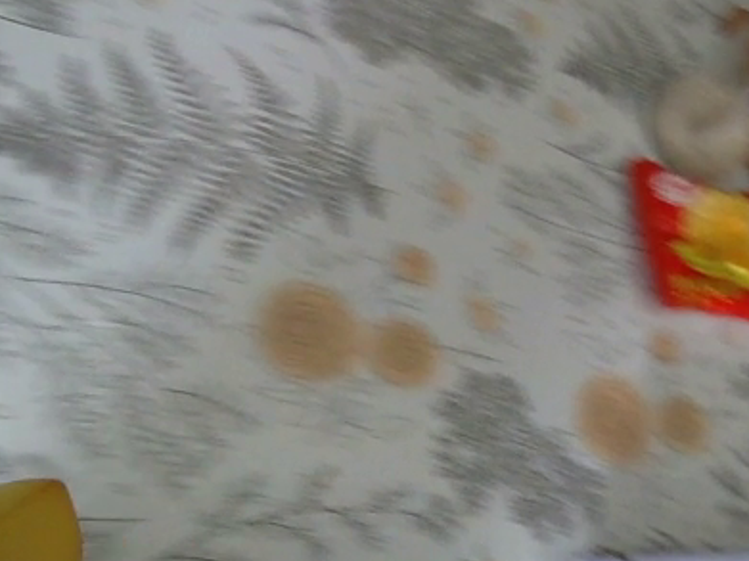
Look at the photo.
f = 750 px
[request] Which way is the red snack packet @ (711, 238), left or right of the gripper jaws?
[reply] Right
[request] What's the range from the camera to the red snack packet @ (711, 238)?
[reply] 0.395 m
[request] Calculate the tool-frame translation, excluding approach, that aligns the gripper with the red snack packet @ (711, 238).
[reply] Right: 0.144 m; down: 0.101 m
